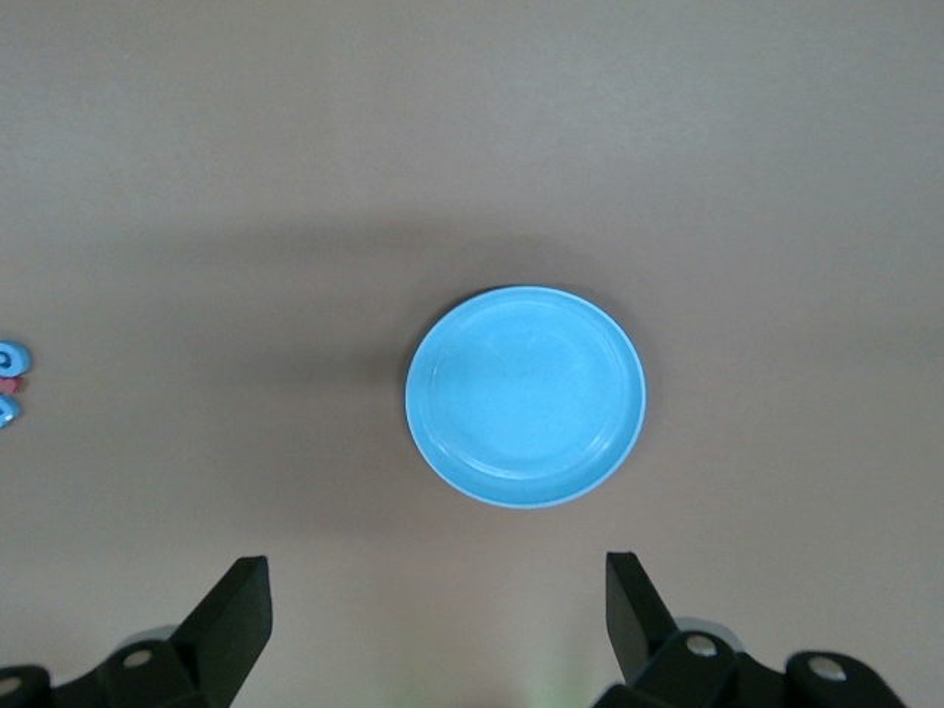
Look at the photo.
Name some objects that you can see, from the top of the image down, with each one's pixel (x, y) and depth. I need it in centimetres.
blue and pink toy: [15, 359], 49.1 cm
blue plate: [524, 396], 48.8 cm

